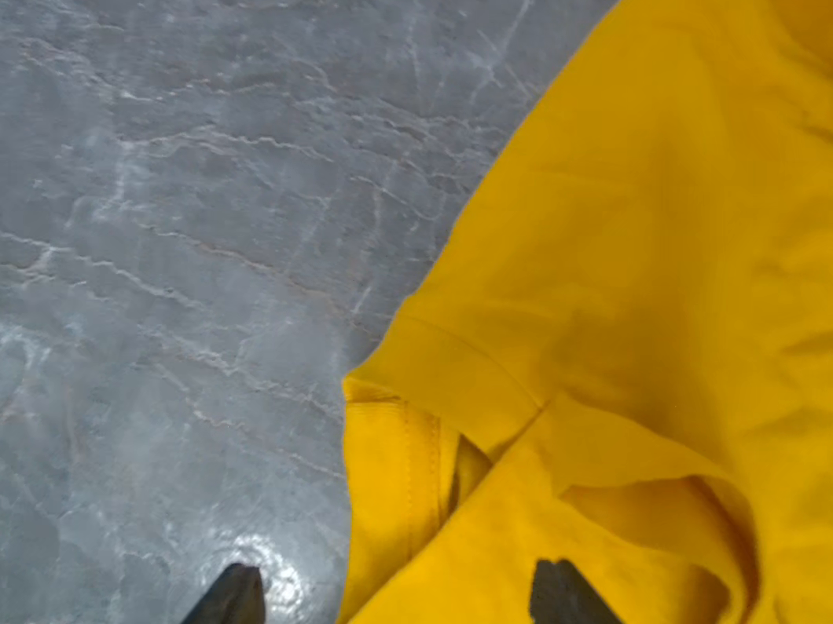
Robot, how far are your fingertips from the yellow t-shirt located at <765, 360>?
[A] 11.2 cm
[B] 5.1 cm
[A]
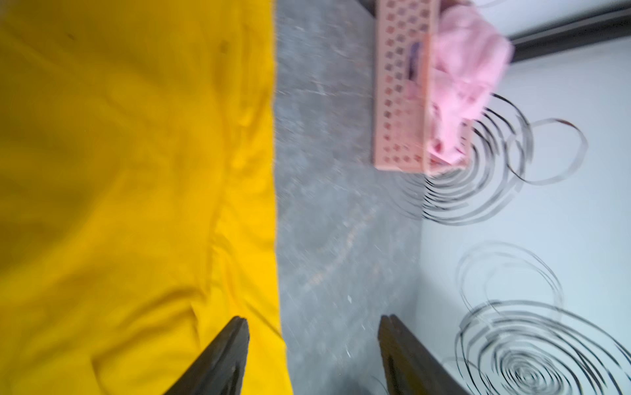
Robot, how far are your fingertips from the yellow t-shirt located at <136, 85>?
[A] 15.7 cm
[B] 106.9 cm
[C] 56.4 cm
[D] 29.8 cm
[A]
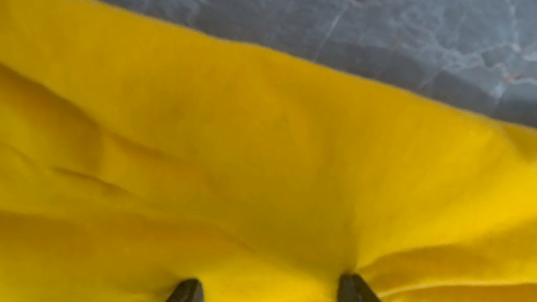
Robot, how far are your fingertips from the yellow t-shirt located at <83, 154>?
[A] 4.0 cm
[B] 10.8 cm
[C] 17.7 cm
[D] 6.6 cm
[D]
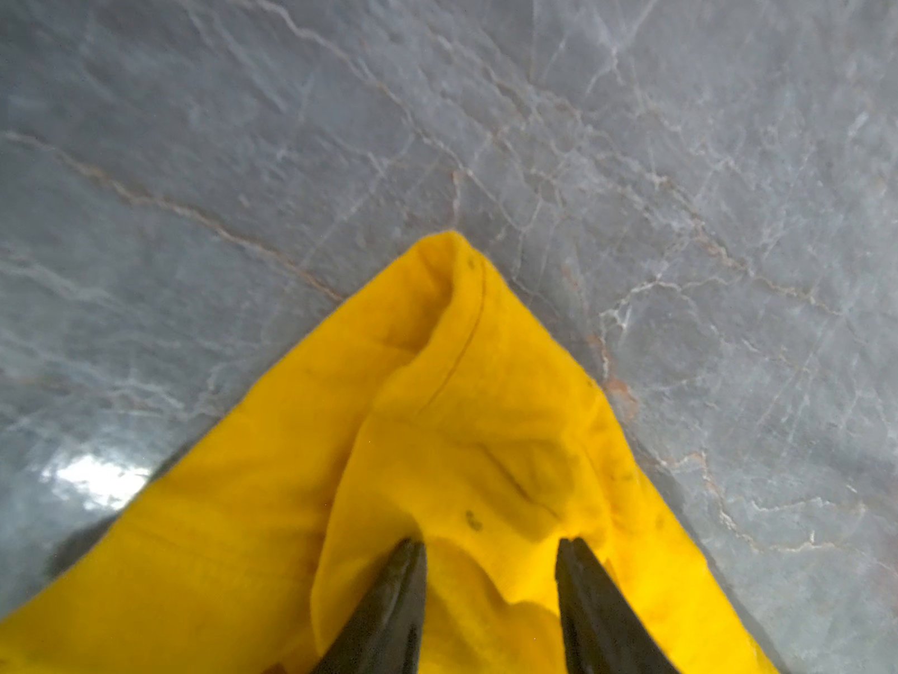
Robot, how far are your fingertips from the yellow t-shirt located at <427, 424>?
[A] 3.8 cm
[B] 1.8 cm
[A]
